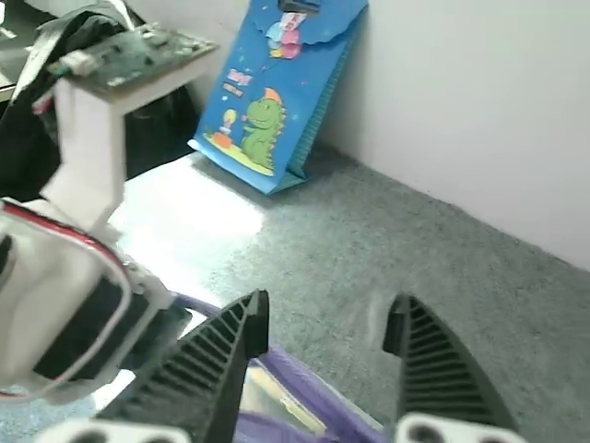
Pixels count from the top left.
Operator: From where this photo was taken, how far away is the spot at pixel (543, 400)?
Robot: Approximately 34.1 centimeters.
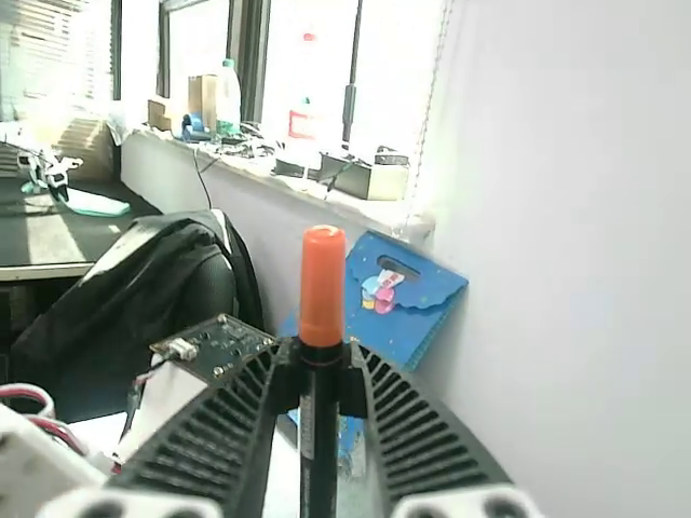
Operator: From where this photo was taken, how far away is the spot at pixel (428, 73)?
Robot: Approximately 59.7 centimeters.
